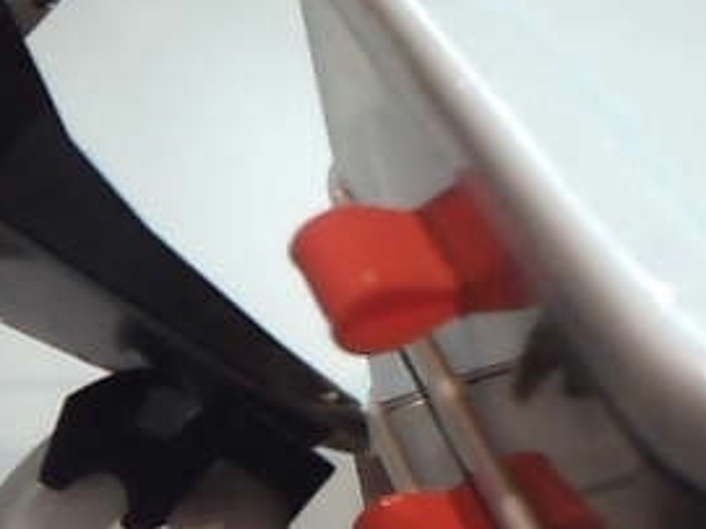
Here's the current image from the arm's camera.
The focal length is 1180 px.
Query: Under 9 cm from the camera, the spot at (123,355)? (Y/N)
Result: N.
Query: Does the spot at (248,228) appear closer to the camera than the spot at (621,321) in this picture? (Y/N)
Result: N.
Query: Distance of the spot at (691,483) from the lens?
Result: About 7.7 cm.
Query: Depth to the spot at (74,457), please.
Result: About 17.1 cm.
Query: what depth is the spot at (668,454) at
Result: About 7.7 cm.
